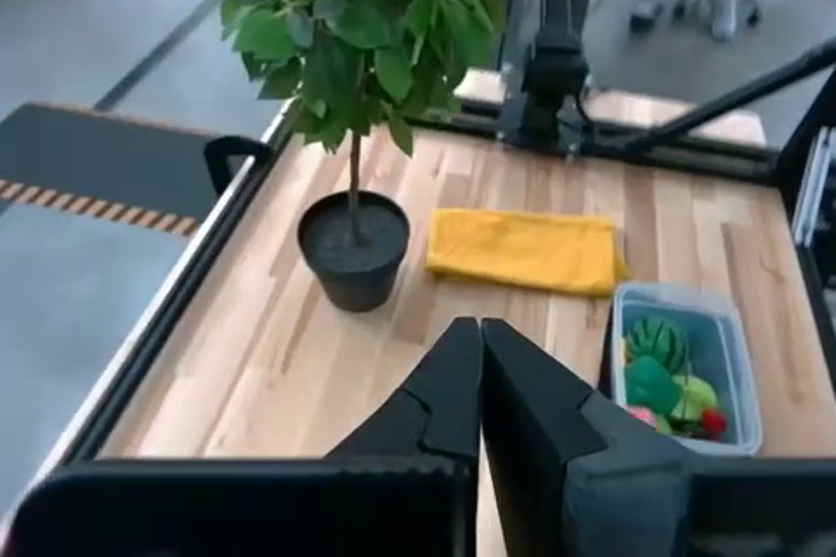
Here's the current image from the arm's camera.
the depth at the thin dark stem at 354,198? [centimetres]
Estimated at 58.7 cm.
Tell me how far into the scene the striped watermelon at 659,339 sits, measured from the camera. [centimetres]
It's 56.8 cm away.
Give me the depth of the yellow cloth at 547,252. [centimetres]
Approximately 71.4 cm.
